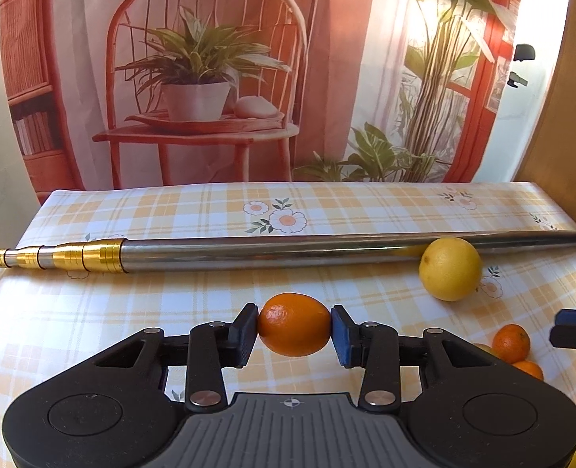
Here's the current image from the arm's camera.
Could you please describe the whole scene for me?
A black gripper is holding a round orange fruit above a table with a light, checked and floral cloth. A metal pole lies across the table, with more fruit over to the right. Behind the table are a red chair, some leafy plants and pinkish curtains.
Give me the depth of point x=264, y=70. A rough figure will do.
20 inches
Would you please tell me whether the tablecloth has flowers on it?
Yes, the tablecloth has a floral pattern.
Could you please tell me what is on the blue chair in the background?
The chair is actually red, and it has a potted plant on it.
